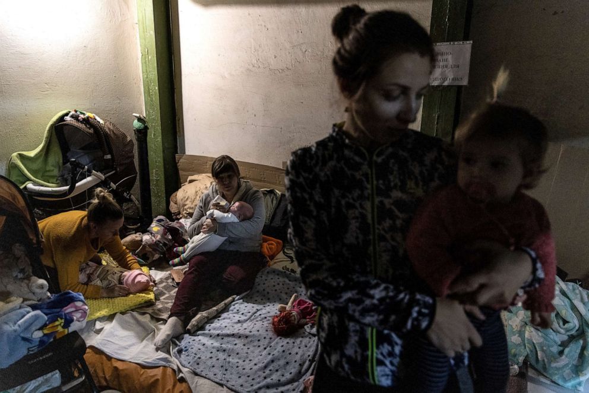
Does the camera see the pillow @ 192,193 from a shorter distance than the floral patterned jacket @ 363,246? nope
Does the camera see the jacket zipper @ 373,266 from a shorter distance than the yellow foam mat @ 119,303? yep
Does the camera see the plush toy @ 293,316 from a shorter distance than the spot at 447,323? nope
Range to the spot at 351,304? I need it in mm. around 1108 mm
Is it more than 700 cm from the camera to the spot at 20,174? nope
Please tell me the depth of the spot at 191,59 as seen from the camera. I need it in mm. around 4102 mm
